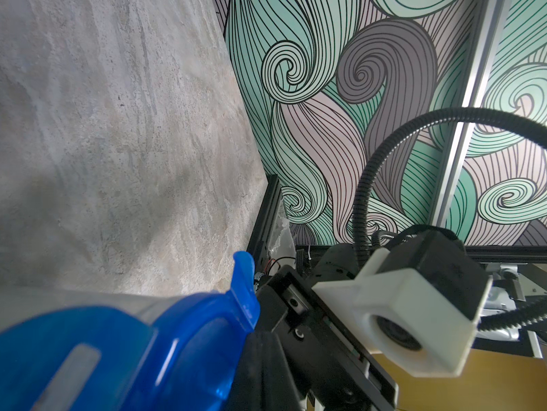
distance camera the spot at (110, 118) 7.3 in
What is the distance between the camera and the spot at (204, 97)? 12.7 in
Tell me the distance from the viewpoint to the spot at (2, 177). 4.7 in
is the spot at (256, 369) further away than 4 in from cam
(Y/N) N
